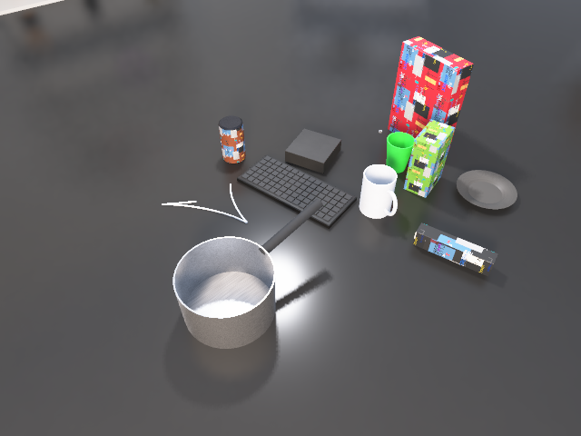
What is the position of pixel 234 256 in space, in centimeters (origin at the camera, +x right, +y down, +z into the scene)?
(-12.2, 8.4, 104.5)

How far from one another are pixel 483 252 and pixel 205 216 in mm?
666

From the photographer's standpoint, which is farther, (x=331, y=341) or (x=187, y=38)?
(x=187, y=38)

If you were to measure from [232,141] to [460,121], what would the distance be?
2.387 feet

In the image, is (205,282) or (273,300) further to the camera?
(205,282)

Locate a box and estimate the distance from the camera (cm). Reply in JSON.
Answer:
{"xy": [428, 87], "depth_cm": 126.6}

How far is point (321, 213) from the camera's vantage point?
1.19 metres

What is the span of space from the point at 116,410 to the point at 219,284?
318 millimetres

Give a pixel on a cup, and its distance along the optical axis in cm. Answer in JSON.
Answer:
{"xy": [398, 154], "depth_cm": 127.2}

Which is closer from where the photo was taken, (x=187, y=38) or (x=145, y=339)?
(x=145, y=339)

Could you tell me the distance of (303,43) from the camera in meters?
1.88

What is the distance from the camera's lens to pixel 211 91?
1632mm

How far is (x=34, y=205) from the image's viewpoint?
1.24 meters

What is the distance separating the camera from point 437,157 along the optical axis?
3.816ft

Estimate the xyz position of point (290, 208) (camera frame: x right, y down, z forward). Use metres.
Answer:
(-0.001, -0.024, 1.225)

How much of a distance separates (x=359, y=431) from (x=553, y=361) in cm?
41.3

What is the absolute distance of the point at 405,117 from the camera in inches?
54.57

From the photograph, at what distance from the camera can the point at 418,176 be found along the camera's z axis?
122.5cm

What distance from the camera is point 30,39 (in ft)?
6.28
